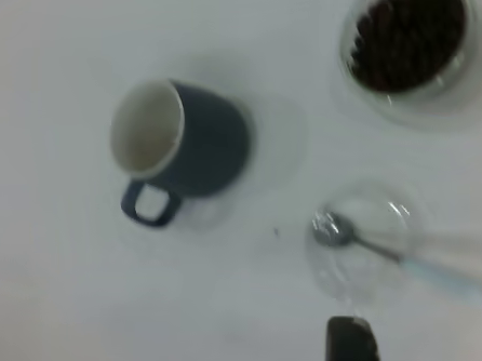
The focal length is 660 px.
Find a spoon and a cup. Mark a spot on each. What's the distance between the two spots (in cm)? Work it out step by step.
Spoon: pixel (332, 228), depth ~ 49.3 cm
Cup: pixel (178, 136), depth ~ 47.5 cm
Offset in the image plane ~ 13.2 cm
Depth offset = 49.3 - 47.5 = 1.8 cm
Distance = sqrt(offset in the image plane**2 + depth offset**2) = sqrt(13.2**2 + 1.8**2) = 13.3 cm
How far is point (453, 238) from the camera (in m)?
0.443
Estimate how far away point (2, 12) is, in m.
0.797
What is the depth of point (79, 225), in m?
0.654
